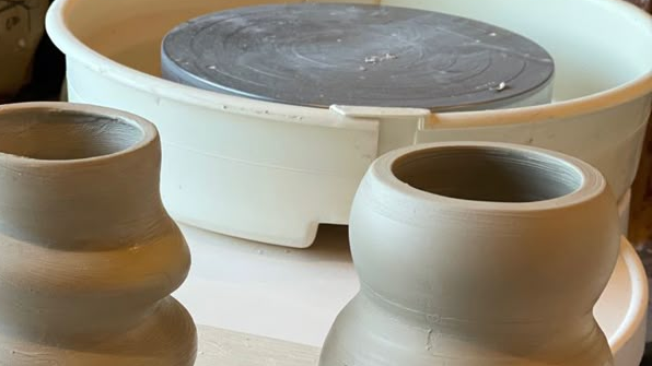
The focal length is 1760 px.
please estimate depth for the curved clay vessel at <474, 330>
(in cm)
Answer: 68.8 cm.
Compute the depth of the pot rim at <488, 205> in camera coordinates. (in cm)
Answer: 67.1 cm.
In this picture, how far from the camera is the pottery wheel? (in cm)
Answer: 121.9 cm.
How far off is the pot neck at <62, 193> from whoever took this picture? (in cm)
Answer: 70.5 cm.
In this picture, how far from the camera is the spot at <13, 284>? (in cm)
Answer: 71.8 cm.
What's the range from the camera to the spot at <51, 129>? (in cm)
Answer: 76.9 cm.
